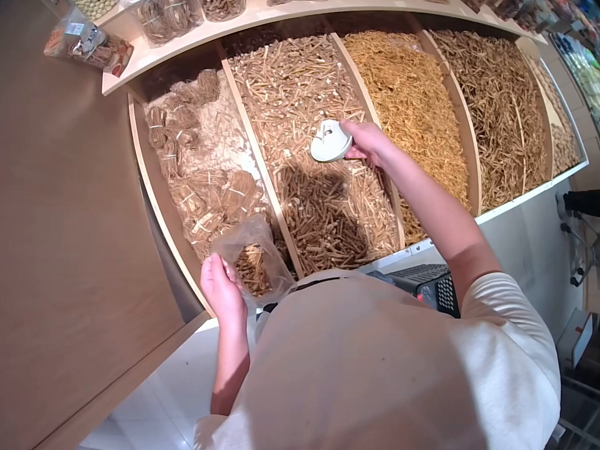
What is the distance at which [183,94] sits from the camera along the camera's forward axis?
20.89 inches

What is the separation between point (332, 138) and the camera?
22.64 inches

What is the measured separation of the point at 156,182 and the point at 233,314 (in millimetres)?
375

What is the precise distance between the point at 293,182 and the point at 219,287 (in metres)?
0.297

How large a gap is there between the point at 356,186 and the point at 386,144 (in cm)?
17.7

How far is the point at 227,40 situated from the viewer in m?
0.507

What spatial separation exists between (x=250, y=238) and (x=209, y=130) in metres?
0.309

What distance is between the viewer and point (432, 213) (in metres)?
0.380

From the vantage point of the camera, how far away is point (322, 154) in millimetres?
564

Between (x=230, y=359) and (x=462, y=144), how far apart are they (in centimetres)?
81.1

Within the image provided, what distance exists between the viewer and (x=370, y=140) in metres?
0.463

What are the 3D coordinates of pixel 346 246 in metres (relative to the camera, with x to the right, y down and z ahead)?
(0.119, 0.054, 0.644)

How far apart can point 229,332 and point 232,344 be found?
0.022m

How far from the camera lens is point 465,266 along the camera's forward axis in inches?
12.81

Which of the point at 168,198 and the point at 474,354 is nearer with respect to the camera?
the point at 474,354

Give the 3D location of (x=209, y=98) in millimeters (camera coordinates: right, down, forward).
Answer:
(-229, -326, 565)

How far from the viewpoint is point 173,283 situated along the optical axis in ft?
1.689

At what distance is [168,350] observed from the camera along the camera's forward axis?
0.368 metres

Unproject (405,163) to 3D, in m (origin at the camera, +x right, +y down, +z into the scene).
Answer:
(0.189, -0.114, 0.425)
